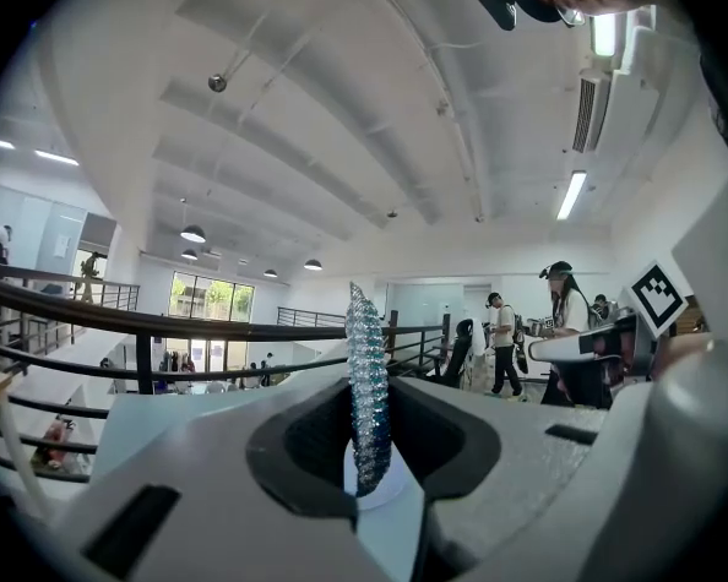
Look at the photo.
> Depth estimate for point (531, 256), please. Report lengths in meters. Round it. Digits only.
3.1
> Of point (493, 218) and point (293, 283), which one is farther from the camera?
point (293, 283)
> Depth estimate for point (345, 186), please. Report lengths in meters. Round it. Digits only.
3.6
> depth of point (390, 232)
Report lengths in meters. Round it. Digits only.
4.9
> Taking depth into account, what's the distance between point (345, 186) and point (390, 232) in meters? Round it. Digits only.
1.8
> If I'm looking through this camera, how far away is point (297, 164) in meters? Round it. Digits only.
2.8
> Please tell me the depth of point (495, 253) as seen from the camera. Report lengths in meters. Round it. Digits only.
3.5
> Checking: how far is point (297, 164) from point (493, 218) in meters? Round it. Digits only.
4.3
